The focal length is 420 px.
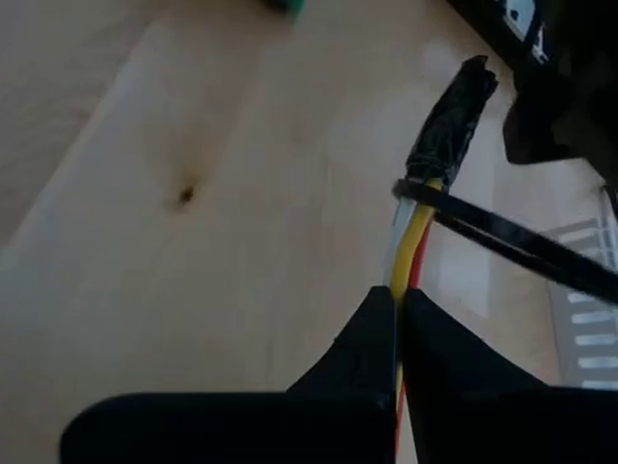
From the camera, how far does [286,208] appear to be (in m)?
0.177

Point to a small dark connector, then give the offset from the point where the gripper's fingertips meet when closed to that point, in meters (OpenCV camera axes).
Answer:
(453, 117), offset (0.022, -0.053, 0.015)

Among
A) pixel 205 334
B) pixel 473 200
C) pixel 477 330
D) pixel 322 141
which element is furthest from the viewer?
pixel 473 200

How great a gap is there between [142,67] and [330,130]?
0.277 ft

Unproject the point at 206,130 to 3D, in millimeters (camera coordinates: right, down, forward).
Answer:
(-39, -39, 166)

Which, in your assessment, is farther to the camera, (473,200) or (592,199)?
(592,199)

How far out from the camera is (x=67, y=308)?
128 millimetres

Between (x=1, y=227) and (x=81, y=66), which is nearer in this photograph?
(x=1, y=227)

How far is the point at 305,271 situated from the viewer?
175 mm

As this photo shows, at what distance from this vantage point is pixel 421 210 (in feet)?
0.378

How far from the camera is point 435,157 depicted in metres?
0.118

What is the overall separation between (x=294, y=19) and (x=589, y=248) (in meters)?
0.249

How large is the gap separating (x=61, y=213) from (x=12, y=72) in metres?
0.046

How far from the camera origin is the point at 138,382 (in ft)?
0.435

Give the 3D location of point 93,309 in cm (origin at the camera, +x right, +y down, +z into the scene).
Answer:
(-6.4, 2.3, 13.1)

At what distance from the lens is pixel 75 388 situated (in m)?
0.124

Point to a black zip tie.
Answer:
[515,245]

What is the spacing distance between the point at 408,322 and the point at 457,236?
0.552 feet

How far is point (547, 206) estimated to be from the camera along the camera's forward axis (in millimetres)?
305
